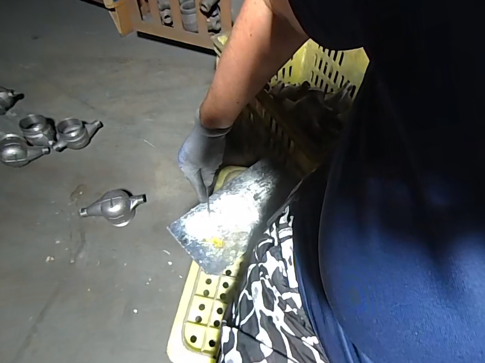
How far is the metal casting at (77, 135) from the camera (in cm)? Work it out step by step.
Edge pixels: (56, 125), (102, 125)
Physical size ≈ 14.7 cm
Size in the image = 102 - 56 = 46 px
Focal length ≈ 310 px
Depth = focal length · physical size / size in the image = 310 · 14.7 / 46 = 99.1 cm
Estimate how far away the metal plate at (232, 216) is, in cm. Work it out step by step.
Edge pixels: (190, 256), (291, 173)
Physical size ≈ 22.6 cm
Size in the image = √((291 - 190)² + (256 - 173)²) = 131 px
Depth = focal length · physical size / size in the image = 310 · 22.6 / 131 = 53.5 cm
